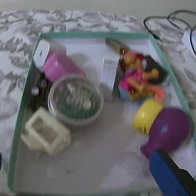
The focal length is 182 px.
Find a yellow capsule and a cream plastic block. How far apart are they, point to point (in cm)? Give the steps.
Yellow capsule: pixel (147, 116), depth ≈ 19.9 cm
Cream plastic block: pixel (46, 132), depth ≈ 20.9 cm
Gap in the image plane ≈ 12.0 cm
Depth gap = 20.9 − 19.9 = 1.0 cm
Straight-line distance = √(gap in the image plane² + depth gap²) = √(12.0² + 1.0²) = 12.0 cm
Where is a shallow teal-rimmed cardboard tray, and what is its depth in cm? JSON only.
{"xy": [23, 114], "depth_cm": 23.5}
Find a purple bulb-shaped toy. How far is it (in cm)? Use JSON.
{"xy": [169, 130], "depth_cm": 17.2}
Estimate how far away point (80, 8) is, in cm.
49.7
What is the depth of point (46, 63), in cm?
25.7
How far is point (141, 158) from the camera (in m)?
0.205
